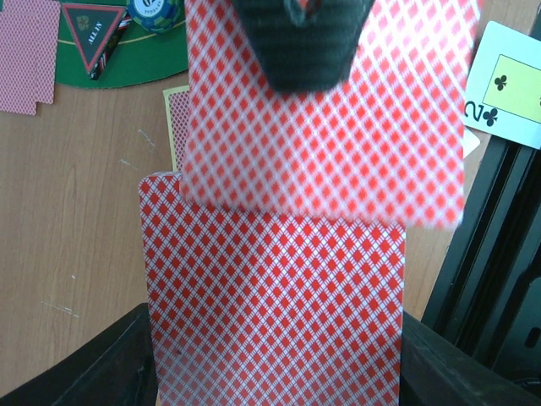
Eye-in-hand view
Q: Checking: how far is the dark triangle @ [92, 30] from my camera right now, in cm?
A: I'd estimate 27.0 cm.
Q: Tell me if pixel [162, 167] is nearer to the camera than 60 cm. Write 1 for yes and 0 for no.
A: 1
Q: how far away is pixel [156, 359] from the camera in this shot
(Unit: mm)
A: Its depth is about 82 mm.
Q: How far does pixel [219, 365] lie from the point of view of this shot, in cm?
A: Close to 8.2 cm.
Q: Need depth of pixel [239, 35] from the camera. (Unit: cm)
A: Roughly 6.9 cm.
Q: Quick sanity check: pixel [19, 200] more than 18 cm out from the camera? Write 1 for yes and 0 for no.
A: 1
